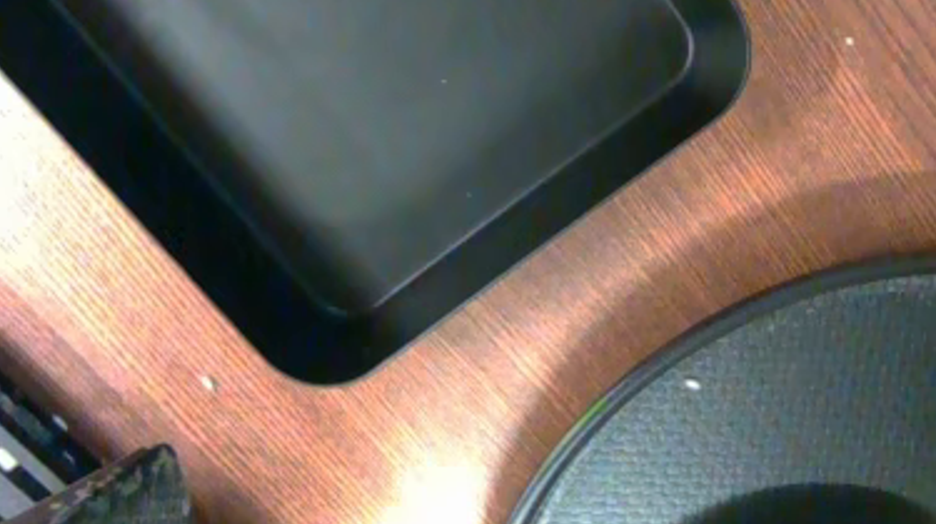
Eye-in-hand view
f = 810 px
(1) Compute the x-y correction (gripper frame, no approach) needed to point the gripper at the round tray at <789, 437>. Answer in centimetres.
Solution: 8.1 cm right; 15.8 cm down
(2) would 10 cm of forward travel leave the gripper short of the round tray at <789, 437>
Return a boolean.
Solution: true
